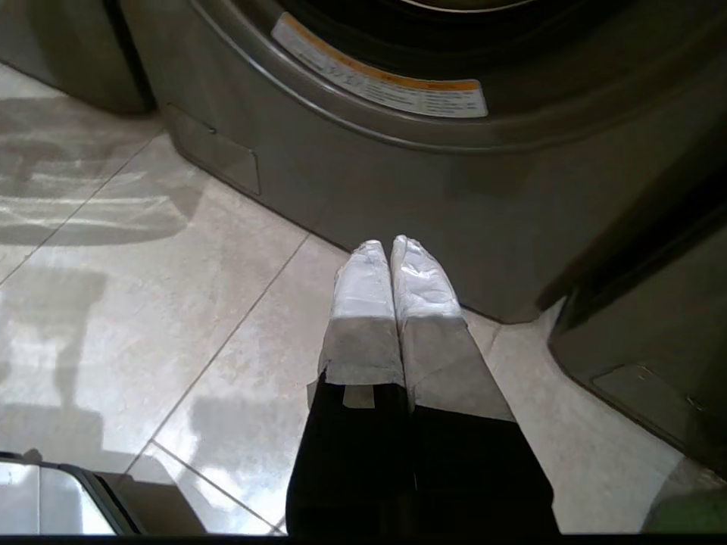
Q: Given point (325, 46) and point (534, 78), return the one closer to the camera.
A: Point (534, 78).
